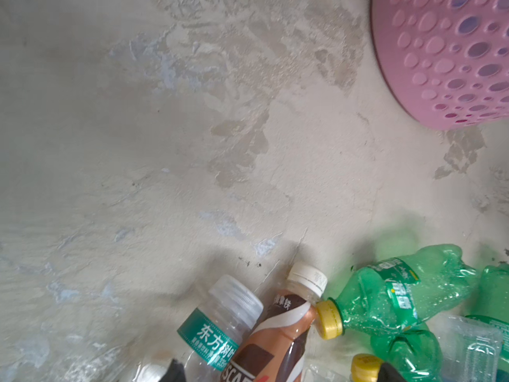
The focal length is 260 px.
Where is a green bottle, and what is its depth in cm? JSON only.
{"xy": [400, 290], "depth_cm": 22.4}
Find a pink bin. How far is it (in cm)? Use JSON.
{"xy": [478, 60], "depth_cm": 21.4}
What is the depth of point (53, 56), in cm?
16.6
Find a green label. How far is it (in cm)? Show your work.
Position in the image: (208, 341)
Edges: (185, 320), (229, 360)
Apparent size = √((229 − 185)² + (360 − 320)²) = 59 px
Actual size ≈ 3.8 cm
Depth = focal length × actual size ÷ apparent size = 260 × 3.8 ÷ 59 = 16.7 cm
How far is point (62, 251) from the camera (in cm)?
16.9
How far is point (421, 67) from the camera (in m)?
0.249
